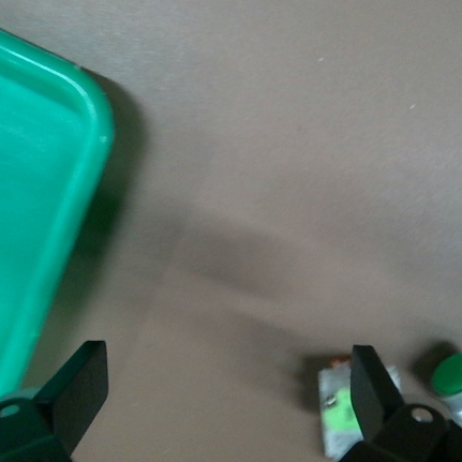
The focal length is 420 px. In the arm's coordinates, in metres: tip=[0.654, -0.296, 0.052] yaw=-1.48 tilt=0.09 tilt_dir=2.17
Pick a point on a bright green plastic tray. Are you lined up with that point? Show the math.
Bright green plastic tray: pixel (11, 124)
Where the gripper would land: (244, 318)
Offset right in the image ≈ -0.116 m
Offset up in the image ≈ 0.103 m
Image right, in the arm's axes = (cos(yaw), sin(yaw)) = (cos(-1.48), sin(-1.48)) = (0.091, -0.996)
Image up, in the arm's axes = (-sin(yaw), cos(yaw)) = (0.996, 0.091)
Move = offset right * image right + offset up * image up = -0.116 * (0.091, -0.996) + 0.103 * (0.996, 0.091) = (0.092, 0.125) m
New position = tip + move = (0.654, -0.296) + (0.092, 0.125) = (0.746, -0.171) m
Length of the move = sqrt(0.092^2 + 0.125^2) = 0.155 m
Lined up (within 0.02 m)? 0.155 >= 0.02, so no
